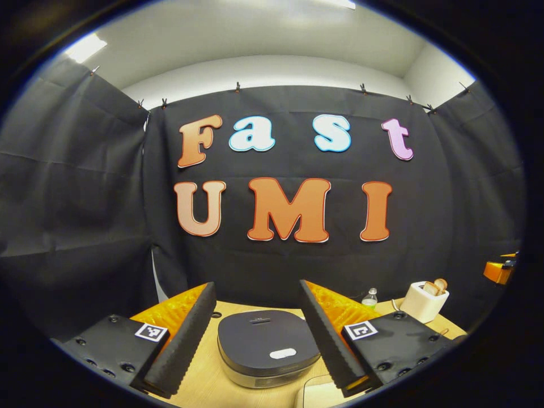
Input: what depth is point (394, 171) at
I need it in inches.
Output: Maybe 29.8 in.
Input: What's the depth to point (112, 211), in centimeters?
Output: Around 65.1 cm.
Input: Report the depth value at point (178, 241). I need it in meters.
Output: Roughly 0.972 m.
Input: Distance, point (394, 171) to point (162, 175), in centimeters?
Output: roughly 131.0 cm
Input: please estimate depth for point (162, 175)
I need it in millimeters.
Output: It's about 952 mm away.
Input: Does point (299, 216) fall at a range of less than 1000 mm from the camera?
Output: Yes.
